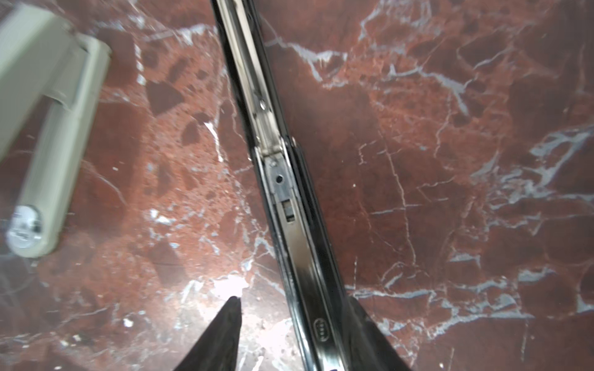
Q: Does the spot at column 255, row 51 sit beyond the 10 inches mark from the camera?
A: No
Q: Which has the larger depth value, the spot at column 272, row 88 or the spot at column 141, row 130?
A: The spot at column 141, row 130
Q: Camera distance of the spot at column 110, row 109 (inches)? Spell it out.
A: Six inches
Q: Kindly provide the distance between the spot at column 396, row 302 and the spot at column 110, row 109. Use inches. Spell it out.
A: Nine inches
